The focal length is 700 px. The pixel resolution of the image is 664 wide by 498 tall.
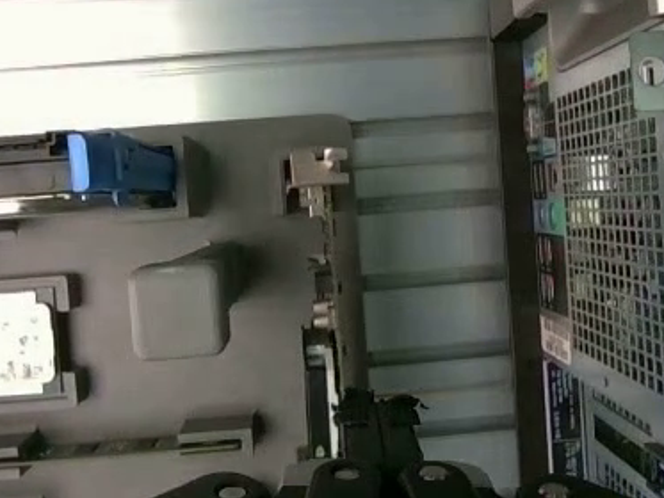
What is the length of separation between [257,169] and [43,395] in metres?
0.152

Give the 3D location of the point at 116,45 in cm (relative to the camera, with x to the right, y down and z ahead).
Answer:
(-11.0, -10.4, 35.3)

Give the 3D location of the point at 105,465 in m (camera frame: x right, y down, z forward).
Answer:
(-0.114, 0.109, 0.359)

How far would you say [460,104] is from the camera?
35.8cm

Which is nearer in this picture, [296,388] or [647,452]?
[647,452]

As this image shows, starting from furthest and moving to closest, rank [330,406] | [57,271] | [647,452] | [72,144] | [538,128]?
[57,271] > [538,128] > [330,406] > [647,452] > [72,144]

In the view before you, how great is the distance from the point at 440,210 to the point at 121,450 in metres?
0.198

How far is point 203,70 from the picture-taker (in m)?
0.355

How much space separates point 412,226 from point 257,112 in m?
0.099

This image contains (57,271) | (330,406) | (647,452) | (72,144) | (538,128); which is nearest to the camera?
(72,144)

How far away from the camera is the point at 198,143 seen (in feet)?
1.150

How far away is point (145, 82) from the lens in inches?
13.95

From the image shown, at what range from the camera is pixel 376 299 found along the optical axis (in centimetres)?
36.5

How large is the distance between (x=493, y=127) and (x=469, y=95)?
0.069 feet

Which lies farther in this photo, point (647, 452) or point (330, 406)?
point (330, 406)

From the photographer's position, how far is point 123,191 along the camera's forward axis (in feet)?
0.749

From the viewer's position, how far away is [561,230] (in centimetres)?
31.3

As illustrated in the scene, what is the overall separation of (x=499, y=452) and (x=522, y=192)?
0.449 ft

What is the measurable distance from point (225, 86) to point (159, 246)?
0.088 meters

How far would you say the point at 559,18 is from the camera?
29.5 cm

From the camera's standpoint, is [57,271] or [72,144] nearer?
[72,144]

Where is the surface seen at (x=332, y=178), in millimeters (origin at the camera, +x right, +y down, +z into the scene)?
(0, -24, 234)

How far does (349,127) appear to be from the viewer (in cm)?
35.4
